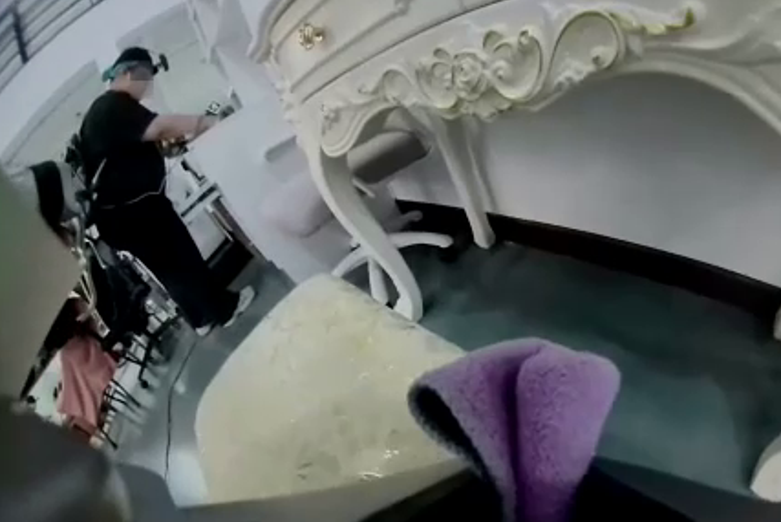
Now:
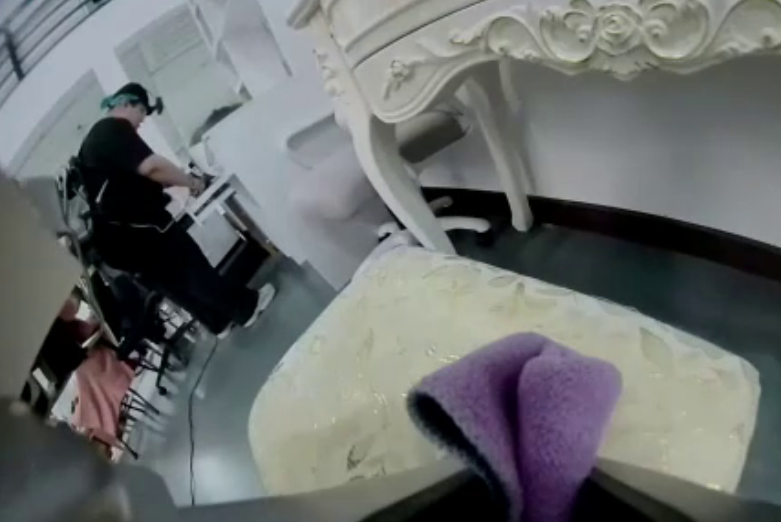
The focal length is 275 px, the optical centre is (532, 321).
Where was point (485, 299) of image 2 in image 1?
[348, 331]
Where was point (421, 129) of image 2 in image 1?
[378, 151]
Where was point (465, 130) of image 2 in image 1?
[427, 149]
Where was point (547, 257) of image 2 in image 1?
[502, 276]
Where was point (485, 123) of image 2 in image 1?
[443, 142]
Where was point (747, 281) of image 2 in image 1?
[697, 303]
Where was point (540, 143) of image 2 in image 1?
[496, 161]
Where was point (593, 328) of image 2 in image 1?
[407, 363]
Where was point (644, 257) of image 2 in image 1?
[596, 277]
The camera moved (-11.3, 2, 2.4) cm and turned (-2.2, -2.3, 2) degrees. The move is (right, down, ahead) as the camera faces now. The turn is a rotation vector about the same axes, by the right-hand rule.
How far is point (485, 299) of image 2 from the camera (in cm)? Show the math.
In image 1: (348, 331)
Lens distortion: too large to triangulate
Depth by eye ≈ 18.6 cm
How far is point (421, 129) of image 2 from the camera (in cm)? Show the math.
In image 1: (378, 151)
Lens distortion: too large to triangulate
Depth by eye ≈ 58.4 cm
